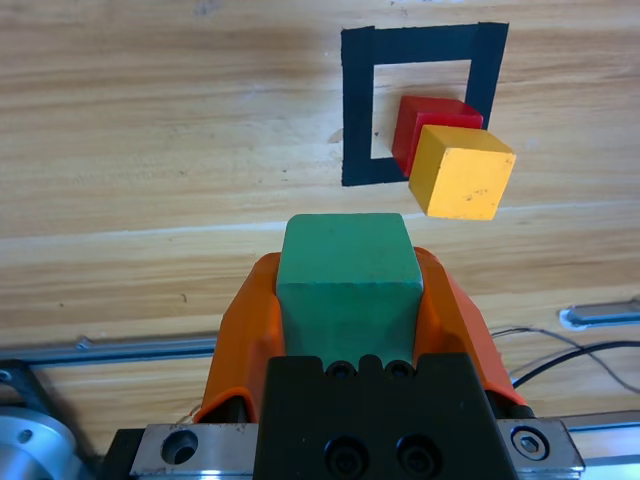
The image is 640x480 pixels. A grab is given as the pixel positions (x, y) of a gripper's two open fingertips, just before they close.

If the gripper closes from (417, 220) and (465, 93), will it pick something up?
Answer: Yes

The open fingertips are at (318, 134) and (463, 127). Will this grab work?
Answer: No

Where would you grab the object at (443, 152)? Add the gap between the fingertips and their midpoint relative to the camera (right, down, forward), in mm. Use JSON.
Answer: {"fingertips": [[384, 154], [516, 162]], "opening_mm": 82, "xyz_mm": [78, -50, 231]}

